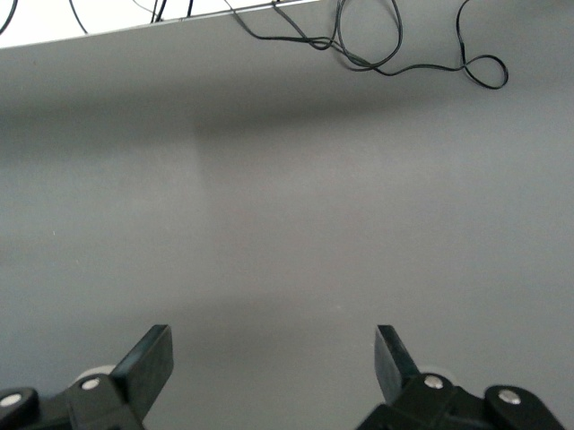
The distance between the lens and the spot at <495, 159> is 57.6 cm.
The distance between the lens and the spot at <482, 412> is 9.7 cm.
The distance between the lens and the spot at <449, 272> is 58.5 cm.
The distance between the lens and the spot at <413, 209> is 58.1 cm.
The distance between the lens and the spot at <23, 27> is 60.4 cm.
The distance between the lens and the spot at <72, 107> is 58.3 cm.
